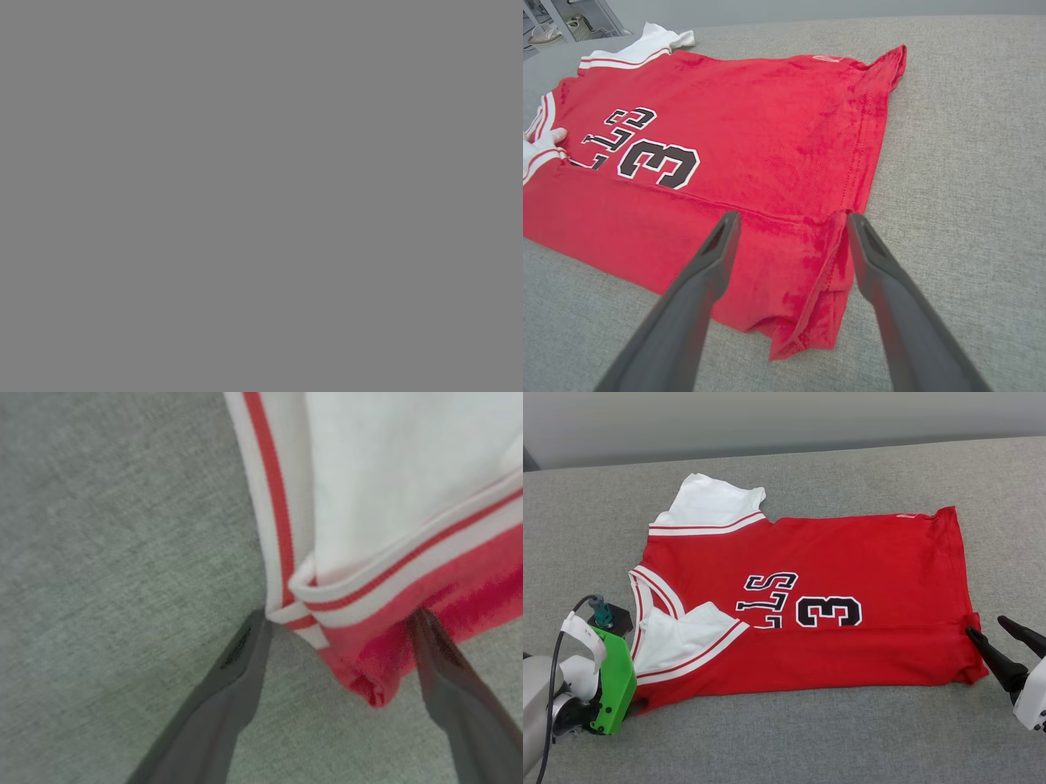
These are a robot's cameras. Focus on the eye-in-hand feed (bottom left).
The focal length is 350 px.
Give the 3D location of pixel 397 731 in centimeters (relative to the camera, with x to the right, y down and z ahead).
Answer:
(4.5, 4.8, 10.9)

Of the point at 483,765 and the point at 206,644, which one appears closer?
the point at 483,765

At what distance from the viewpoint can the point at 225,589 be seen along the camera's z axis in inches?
3.81

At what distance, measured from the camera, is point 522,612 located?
89mm

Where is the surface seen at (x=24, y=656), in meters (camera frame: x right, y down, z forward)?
(-0.067, 0.020, 0.112)

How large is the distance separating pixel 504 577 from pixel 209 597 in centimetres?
8.1

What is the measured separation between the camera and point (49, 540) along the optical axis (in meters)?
0.099

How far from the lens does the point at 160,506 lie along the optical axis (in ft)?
0.302

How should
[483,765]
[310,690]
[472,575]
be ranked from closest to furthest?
[483,765] → [472,575] → [310,690]

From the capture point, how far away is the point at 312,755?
11.5cm

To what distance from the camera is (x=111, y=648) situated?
10.7 cm

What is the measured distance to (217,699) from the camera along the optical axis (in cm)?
7.7

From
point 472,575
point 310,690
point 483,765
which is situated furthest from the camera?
point 310,690

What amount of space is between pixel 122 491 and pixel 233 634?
4.5 cm

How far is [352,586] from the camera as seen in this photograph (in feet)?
0.276

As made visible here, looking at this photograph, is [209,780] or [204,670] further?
[204,670]

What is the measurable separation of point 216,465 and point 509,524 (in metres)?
0.073

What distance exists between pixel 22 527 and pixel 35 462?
17 millimetres

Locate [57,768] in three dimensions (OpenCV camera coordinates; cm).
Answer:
(-6.6, 6.0, 12.5)

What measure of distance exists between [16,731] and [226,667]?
0.268ft

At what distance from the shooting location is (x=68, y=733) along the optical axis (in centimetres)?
11.9

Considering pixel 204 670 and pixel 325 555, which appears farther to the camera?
pixel 204 670
